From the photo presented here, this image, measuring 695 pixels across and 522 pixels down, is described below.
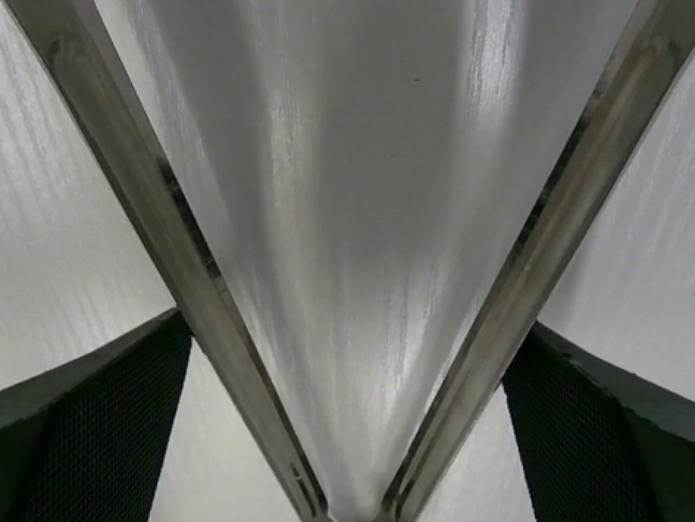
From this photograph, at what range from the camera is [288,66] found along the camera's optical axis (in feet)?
0.365

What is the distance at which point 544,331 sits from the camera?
0.407ft

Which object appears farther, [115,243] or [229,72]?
[115,243]

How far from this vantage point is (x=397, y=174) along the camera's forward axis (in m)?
0.124

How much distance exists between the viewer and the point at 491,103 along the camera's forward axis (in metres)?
0.114

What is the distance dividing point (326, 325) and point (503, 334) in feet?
0.147

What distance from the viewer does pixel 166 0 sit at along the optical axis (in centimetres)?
10.5

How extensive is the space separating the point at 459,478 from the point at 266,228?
11.1 centimetres

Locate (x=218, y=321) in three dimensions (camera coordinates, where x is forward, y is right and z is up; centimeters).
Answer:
(14.4, -3.2, -1.5)

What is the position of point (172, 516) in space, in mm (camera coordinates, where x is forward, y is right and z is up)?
(214, -64, -94)

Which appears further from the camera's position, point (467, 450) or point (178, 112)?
point (467, 450)

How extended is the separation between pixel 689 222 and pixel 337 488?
136 mm

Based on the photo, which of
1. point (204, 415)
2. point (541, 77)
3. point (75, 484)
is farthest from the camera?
point (204, 415)

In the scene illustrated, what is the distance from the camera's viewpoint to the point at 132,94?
0.380ft

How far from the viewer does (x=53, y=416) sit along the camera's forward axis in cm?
8.2

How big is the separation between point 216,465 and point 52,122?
0.122 meters

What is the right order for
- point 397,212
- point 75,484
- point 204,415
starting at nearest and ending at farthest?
point 75,484 < point 397,212 < point 204,415

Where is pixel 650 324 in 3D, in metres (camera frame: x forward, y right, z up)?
(0.146, 0.077, -0.016)

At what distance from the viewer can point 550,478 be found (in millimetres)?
111

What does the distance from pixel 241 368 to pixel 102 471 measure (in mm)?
55

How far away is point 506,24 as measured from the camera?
0.104 metres

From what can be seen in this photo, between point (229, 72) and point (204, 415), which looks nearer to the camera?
point (229, 72)

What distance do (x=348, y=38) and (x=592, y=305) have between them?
0.088 meters
